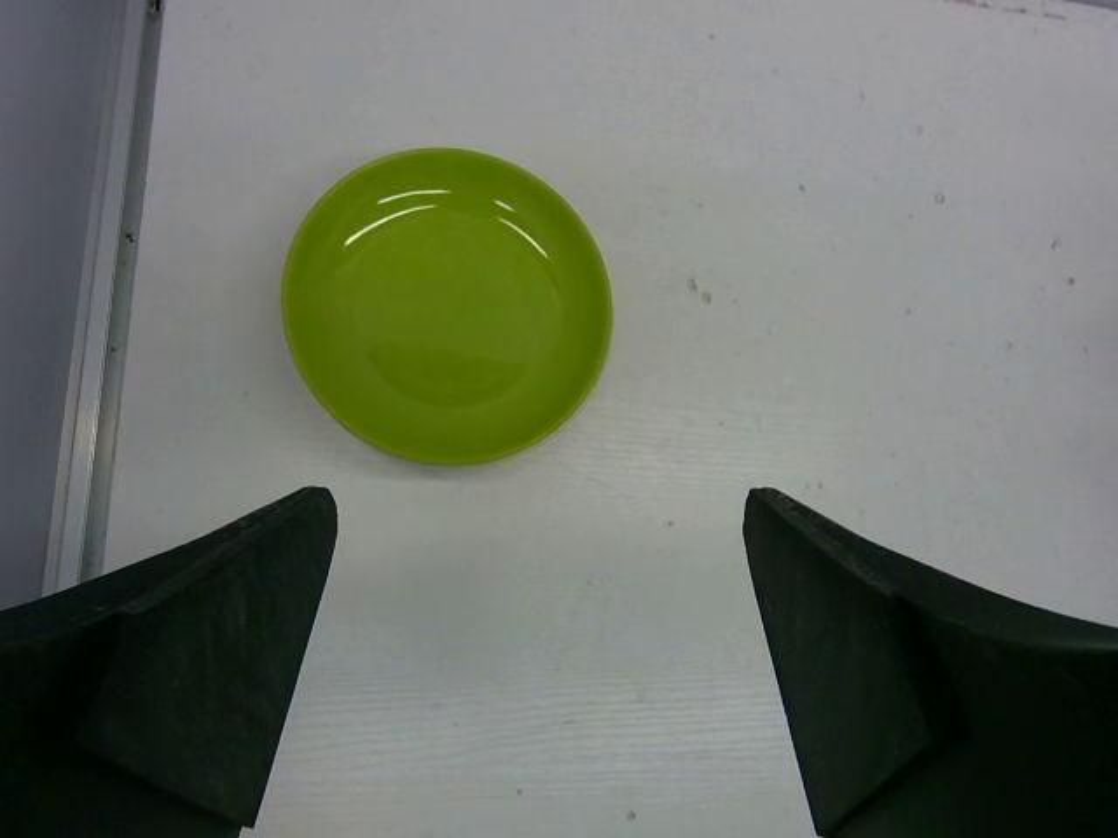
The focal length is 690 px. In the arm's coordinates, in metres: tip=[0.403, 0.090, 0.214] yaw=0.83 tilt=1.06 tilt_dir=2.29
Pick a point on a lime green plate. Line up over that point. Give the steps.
Lime green plate: pixel (449, 306)
Going straight down, the gripper lands at: (477, 526)
Offset right in the picture ≈ -0.016 m
Offset up in the picture ≈ 0.111 m
Picture right, in the arm's axes = (cos(yaw), sin(yaw)) = (cos(0.83), sin(0.83)) = (0.675, 0.738)
Picture up, in the arm's axes = (-sin(yaw), cos(yaw)) = (-0.738, 0.675)
Move = offset right × picture right + offset up × picture up = -0.016 × (0.675, 0.738) + 0.111 × (-0.738, 0.675) = (-0.093, 0.063) m
Target = tip + move = (0.403, 0.090) + (-0.093, 0.063) = (0.310, 0.153) m
Length of the move = √((-0.093)² + 0.063²) = 0.112 m
Already lined up (within 0.02 m)? 0.112 ≥ 0.02, so no
